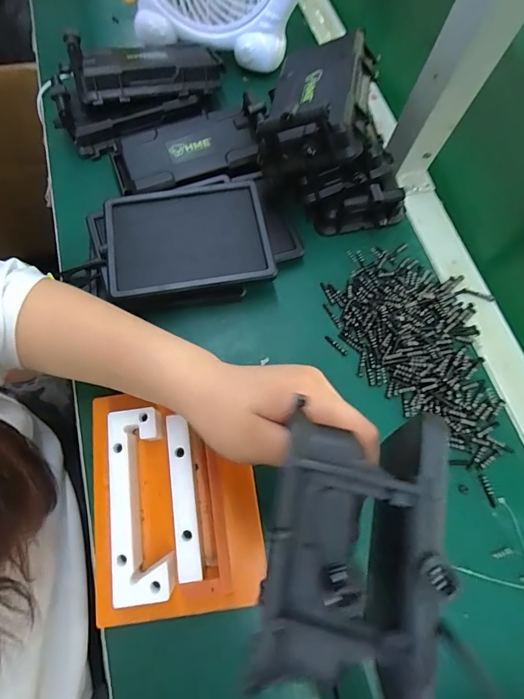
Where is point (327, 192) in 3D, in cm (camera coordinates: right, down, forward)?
(6.7, -17.0, 41.2)

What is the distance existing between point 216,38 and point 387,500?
1.859 ft

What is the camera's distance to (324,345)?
0.41 metres

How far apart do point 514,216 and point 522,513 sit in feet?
1.84

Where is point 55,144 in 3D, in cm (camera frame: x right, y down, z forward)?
(-26.7, -26.6, 45.0)

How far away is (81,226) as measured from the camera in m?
0.52

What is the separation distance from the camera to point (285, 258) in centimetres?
41.0

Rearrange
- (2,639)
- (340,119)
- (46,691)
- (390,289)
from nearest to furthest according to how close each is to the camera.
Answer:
(2,639)
(46,691)
(340,119)
(390,289)

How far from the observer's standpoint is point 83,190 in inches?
19.14

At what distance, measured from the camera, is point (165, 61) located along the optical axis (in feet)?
1.42

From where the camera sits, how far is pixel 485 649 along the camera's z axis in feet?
1.17

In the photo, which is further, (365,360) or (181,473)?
(365,360)

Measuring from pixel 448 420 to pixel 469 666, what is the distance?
0.609 ft

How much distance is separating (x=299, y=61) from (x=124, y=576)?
0.51 meters

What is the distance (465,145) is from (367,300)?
1.369ft

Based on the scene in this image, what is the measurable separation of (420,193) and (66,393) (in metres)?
0.51

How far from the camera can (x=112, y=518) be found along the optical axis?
304 mm

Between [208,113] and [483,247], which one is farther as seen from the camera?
[483,247]

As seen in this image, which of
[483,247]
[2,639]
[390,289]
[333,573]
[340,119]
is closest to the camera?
[333,573]

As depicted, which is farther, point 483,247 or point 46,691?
point 483,247

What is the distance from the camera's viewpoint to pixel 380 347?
405 millimetres

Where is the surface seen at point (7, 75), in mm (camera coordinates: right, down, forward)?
(-467, -506, 619)

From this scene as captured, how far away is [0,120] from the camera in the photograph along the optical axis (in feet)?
2.33
